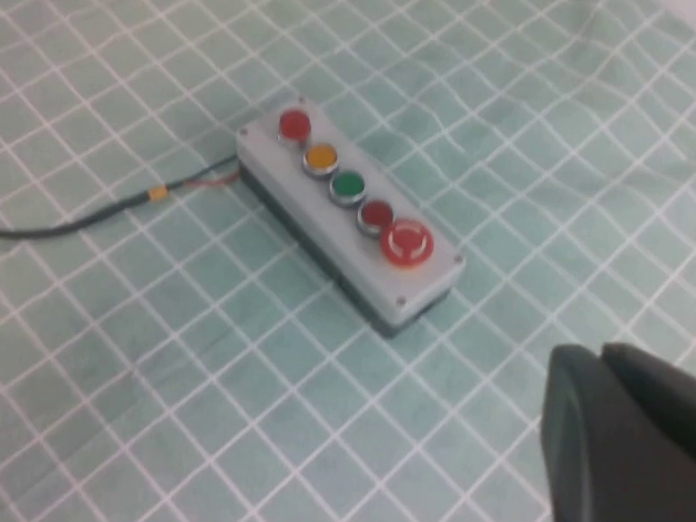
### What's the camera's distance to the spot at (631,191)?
about 60.8 cm

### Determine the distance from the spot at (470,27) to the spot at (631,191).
about 23.4 cm

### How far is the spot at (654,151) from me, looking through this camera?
about 63.4 cm

